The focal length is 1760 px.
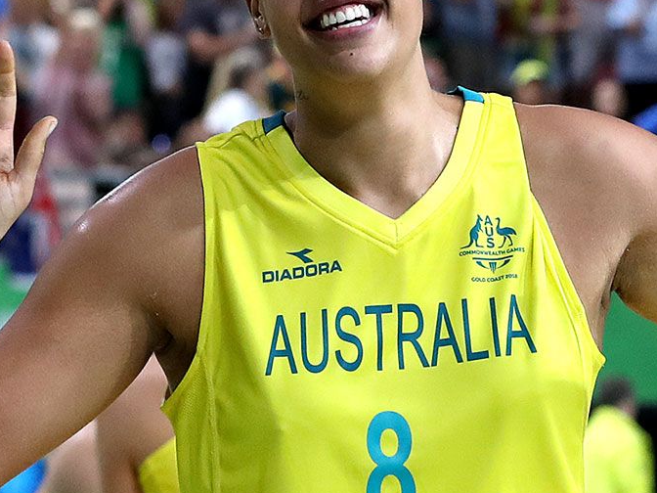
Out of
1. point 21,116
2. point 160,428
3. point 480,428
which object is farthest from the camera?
point 21,116

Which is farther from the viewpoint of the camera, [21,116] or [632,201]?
[21,116]

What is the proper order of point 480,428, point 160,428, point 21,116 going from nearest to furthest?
point 480,428 < point 160,428 < point 21,116

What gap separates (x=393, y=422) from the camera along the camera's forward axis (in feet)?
8.19

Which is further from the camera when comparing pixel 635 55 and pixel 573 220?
pixel 635 55

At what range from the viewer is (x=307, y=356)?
99.5 inches

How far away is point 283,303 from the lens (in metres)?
2.56

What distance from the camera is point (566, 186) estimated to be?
2662 mm

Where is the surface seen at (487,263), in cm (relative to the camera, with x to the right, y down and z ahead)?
(23, 3, 257)

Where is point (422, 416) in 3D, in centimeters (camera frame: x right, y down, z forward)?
(13, 24, 249)

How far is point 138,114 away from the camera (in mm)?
10626

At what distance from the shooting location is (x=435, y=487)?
2.49 m

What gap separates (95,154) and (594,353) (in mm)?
8038

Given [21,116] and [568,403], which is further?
[21,116]

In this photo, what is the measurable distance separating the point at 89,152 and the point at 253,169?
777 cm

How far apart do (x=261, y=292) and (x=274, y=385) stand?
148mm

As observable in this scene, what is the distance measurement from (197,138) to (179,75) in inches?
70.6

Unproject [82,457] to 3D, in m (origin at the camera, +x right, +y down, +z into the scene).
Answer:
(-0.59, 0.51, 4.31)

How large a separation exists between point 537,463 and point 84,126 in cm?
815

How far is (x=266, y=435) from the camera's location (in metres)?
2.50

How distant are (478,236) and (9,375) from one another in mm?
708

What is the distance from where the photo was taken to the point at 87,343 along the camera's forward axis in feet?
8.52

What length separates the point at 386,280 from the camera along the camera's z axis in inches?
101
